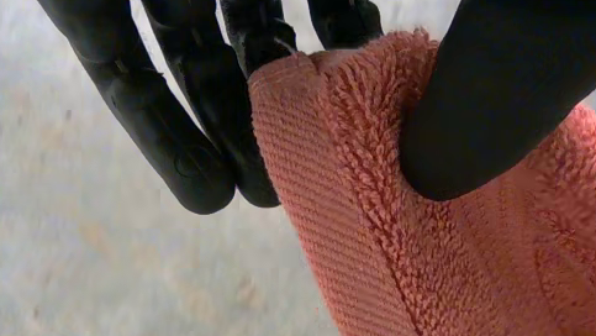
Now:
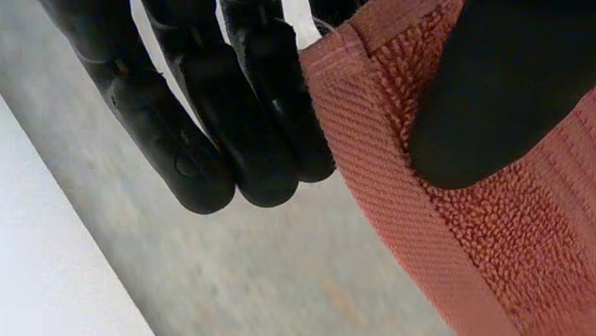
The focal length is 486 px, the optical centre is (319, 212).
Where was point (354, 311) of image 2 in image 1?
[108, 247]
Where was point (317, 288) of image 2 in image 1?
[72, 224]
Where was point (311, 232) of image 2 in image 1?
[69, 171]
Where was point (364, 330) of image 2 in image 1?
[117, 263]
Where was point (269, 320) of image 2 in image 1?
[19, 255]
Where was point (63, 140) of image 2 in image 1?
out of view
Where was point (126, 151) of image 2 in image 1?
out of view
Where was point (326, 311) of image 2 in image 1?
[80, 247]
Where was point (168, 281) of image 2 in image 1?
out of view
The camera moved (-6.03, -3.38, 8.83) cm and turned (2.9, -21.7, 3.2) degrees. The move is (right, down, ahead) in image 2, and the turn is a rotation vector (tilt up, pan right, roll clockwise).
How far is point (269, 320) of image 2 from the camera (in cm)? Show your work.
Match in image 1: (19, 255)
Lens distortion: small
Without the rotation = (19, 255) rotated by (-2.9, 21.7, -3.2) degrees = (235, 282)
Parallax in y = 282 - 320 = -38 px
Pixels from centre = 282 - 212 = 70 px
Depth = (focal length * move down - pixels from centre * move ahead) / parallax = (486 * (-3.38) - 70 * 8.83) / (-38) = (-1642.68 - 618.1) / (-38) = -2260.78 / (-38) = 59.5 cm
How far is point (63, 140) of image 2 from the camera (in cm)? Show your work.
Match in image 1: out of view, so can't triangulate
Estimated depth ~ 76.0 cm
